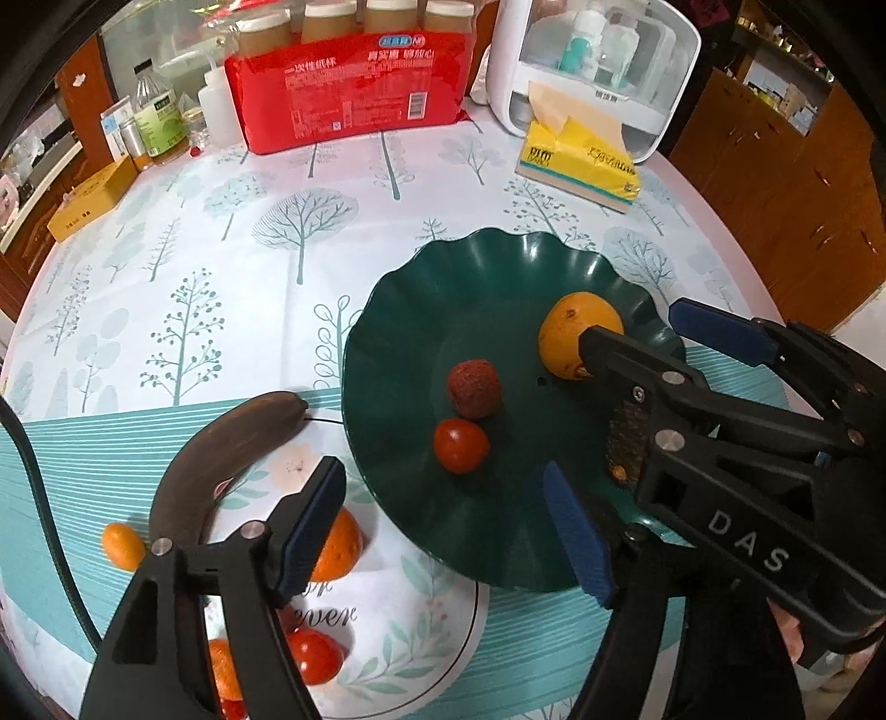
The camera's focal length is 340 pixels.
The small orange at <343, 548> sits 6 inches from the camera.
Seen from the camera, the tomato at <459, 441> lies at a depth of 7 inches.
